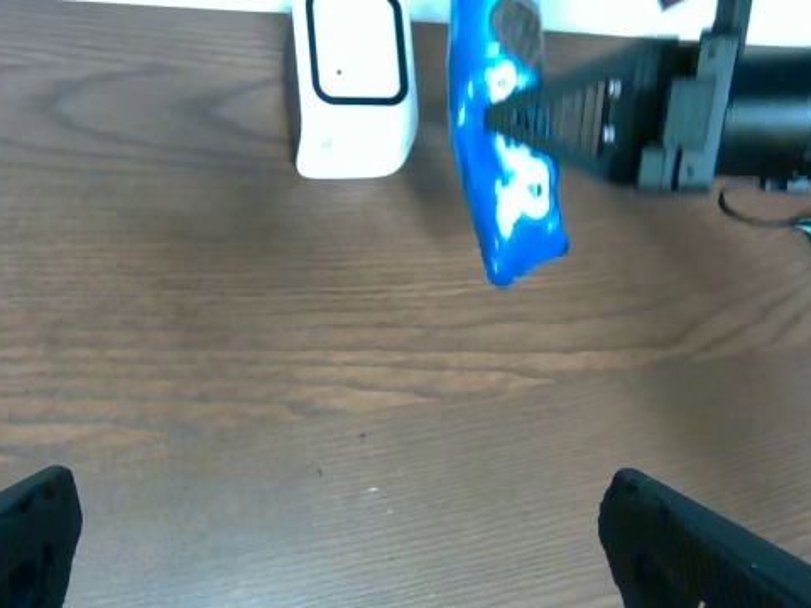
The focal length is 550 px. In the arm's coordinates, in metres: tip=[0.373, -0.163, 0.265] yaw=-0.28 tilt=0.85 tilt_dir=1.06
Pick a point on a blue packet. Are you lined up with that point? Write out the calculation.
Blue packet: at (507, 171)
Spot straight below the gripper: (222, 510)
Offset right in the image ≈ 0.125 m
Offset up in the image ≈ 0.170 m
Image right, in the arm's axes = (cos(yaw), sin(yaw)) = (cos(-0.28), sin(-0.28)) = (0.961, -0.276)
Image up, in the arm's axes = (-sin(yaw), cos(yaw)) = (0.276, 0.961)
Move = offset right · image right + offset up · image up = 0.125 · (0.961, -0.276) + 0.170 · (0.276, 0.961) = (0.167, 0.129) m
New position = tip + move = (0.373, -0.163) + (0.167, 0.129) = (0.540, -0.034) m
Length of the move = √(0.167² + 0.129²) = 0.211 m
Lined up (within 0.02 m)? 0.211 ≥ 0.02, so no
